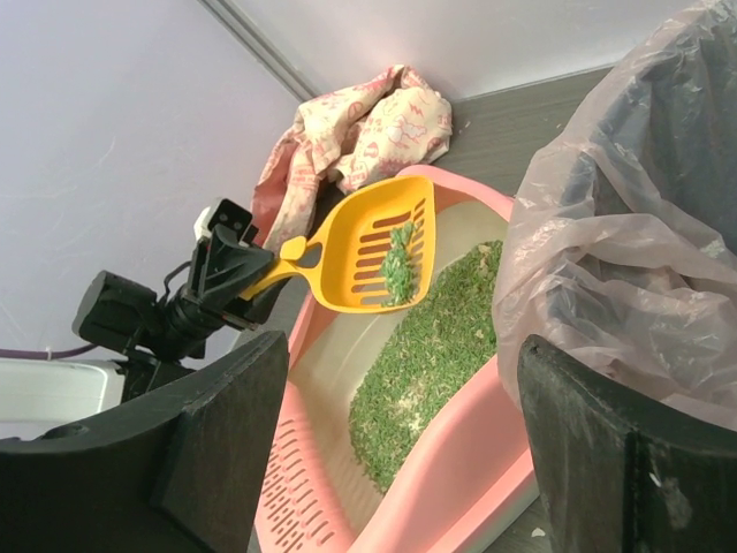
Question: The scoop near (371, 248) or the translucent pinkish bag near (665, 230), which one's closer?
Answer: The translucent pinkish bag.

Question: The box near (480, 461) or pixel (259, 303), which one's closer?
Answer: The box near (480, 461).

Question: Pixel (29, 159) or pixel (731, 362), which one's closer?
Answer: Pixel (731, 362).

